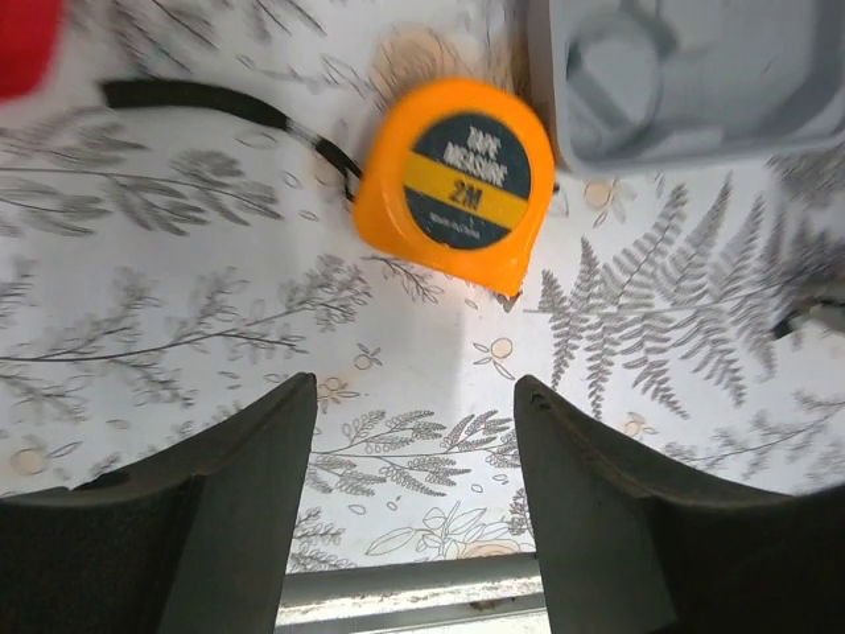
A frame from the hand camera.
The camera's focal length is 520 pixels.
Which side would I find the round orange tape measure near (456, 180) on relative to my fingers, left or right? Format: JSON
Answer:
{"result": "right"}
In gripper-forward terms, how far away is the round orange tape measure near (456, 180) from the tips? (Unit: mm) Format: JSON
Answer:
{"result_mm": 49}
